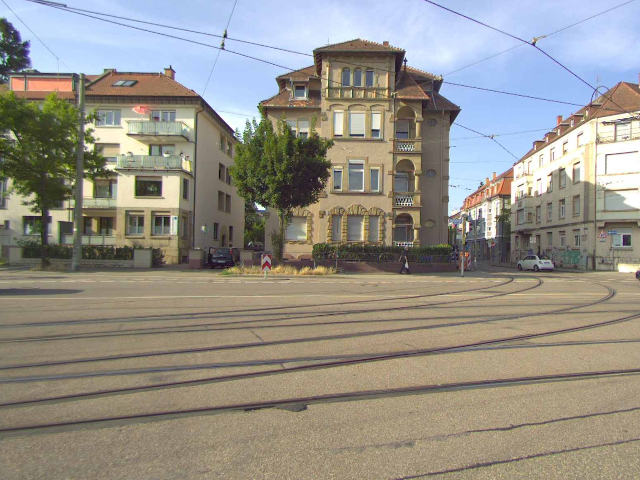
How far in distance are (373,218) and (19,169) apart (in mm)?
22325

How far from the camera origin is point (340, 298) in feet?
36.8

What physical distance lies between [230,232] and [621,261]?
123 feet

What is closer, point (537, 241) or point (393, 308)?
point (393, 308)

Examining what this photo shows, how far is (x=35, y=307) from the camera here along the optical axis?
905 cm

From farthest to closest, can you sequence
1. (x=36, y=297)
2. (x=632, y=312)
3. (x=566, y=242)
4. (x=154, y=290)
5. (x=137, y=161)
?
1. (x=566, y=242)
2. (x=137, y=161)
3. (x=154, y=290)
4. (x=36, y=297)
5. (x=632, y=312)

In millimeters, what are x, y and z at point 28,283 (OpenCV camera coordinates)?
(-9185, 1328, 13168)

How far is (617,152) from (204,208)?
38226mm

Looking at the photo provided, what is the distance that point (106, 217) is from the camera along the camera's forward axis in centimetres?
3433

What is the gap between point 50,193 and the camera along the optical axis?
81.8 ft

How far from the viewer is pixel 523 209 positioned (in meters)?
52.4

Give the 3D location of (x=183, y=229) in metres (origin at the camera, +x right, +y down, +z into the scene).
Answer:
(-10.97, -0.81, 33.10)

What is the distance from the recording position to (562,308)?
383 inches

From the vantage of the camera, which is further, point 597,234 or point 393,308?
point 597,234

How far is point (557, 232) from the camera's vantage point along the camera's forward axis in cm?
4468

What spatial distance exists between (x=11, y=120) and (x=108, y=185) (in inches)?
466

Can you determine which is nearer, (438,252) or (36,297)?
(36,297)

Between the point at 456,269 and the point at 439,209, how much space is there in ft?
22.6

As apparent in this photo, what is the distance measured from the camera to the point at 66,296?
34.8 feet

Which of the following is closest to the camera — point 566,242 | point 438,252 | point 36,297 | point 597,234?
point 36,297

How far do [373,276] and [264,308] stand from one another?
12.0 meters

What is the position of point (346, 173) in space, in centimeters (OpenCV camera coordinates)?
(209, -487, 3063)

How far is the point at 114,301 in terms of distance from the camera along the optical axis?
10052 millimetres
